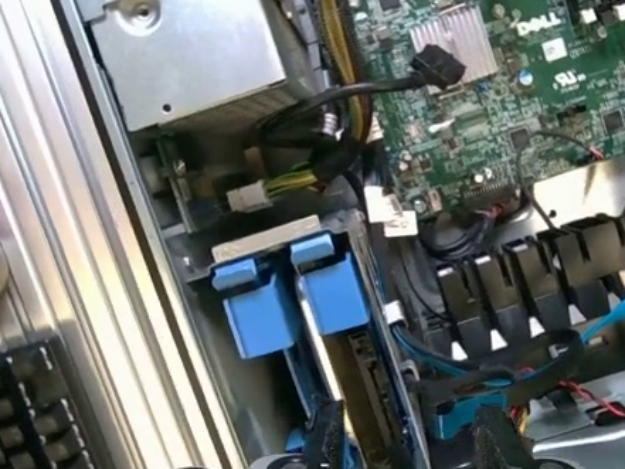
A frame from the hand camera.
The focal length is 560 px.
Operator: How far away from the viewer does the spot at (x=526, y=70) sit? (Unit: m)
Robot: It's 0.331 m away.
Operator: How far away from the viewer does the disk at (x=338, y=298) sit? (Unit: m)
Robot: It's 0.224 m away.
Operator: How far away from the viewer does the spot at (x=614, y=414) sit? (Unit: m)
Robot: It's 0.263 m away.
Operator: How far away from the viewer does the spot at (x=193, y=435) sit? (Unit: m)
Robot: It's 0.413 m away.
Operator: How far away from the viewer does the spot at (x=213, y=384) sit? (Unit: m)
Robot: It's 0.224 m away.
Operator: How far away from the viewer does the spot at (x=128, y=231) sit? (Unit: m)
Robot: It's 0.399 m away.
